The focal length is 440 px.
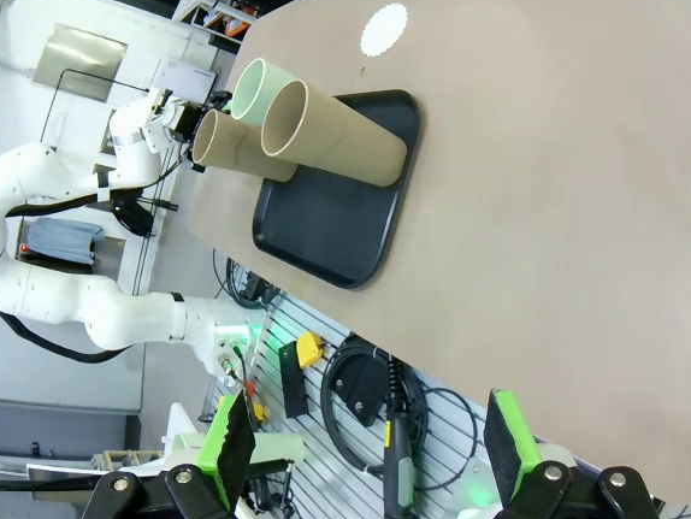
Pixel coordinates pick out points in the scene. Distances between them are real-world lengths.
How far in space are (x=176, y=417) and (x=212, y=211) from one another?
25.69 inches

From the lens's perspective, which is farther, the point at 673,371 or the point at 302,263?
the point at 302,263

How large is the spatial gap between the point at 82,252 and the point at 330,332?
3.668 m

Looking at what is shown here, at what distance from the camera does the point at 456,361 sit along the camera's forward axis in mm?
414

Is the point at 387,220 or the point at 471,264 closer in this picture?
the point at 471,264

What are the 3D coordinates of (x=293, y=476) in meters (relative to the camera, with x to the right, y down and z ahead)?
(-0.111, 0.444, 0.812)

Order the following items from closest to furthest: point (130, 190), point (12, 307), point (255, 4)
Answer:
point (12, 307), point (130, 190), point (255, 4)

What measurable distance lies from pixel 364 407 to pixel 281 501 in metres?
0.308

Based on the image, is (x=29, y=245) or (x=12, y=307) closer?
(x=12, y=307)

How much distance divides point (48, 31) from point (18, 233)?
1.895 metres

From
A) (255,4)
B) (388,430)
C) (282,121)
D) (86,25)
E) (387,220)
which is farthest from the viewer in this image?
(86,25)

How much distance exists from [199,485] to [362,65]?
636mm

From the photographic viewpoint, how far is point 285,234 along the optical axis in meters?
0.690

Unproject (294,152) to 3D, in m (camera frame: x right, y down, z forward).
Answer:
(-0.052, -0.109, 0.429)

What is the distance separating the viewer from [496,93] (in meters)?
0.426

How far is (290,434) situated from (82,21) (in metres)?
4.192

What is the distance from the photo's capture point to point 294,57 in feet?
2.611

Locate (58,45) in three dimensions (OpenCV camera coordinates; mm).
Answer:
(-2656, -2010, 3030)

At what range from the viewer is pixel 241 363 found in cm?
95.4

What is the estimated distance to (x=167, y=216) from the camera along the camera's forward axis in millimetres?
4225

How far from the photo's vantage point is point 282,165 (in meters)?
0.675

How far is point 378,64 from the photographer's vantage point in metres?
0.587

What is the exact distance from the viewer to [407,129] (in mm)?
520
